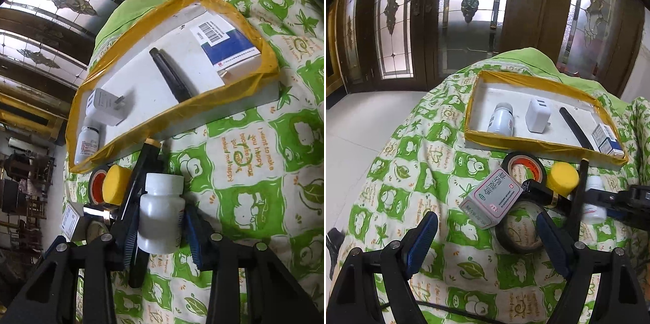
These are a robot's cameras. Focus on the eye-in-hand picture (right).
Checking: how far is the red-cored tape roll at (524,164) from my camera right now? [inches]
8 inches
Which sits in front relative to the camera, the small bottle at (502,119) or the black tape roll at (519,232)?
the black tape roll
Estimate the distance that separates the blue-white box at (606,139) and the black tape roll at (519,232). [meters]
0.24 meters
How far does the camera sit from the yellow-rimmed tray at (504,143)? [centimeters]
19 centimeters
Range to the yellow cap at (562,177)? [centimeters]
17 centimeters
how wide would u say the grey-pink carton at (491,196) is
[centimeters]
3 centimeters
